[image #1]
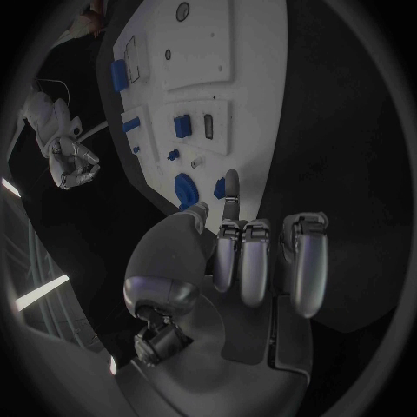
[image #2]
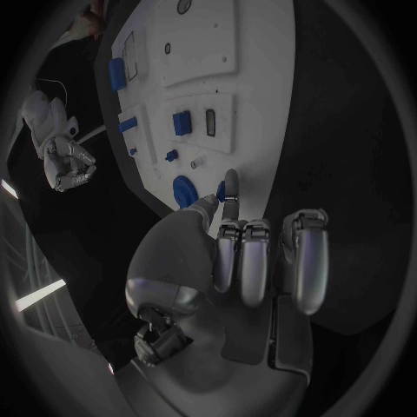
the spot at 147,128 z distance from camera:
0.194 metres
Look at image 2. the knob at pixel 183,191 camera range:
0.206 metres
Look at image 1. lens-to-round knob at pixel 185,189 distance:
0.219 metres
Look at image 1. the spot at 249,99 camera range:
0.093 metres
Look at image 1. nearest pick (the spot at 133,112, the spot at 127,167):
The spot at 133,112
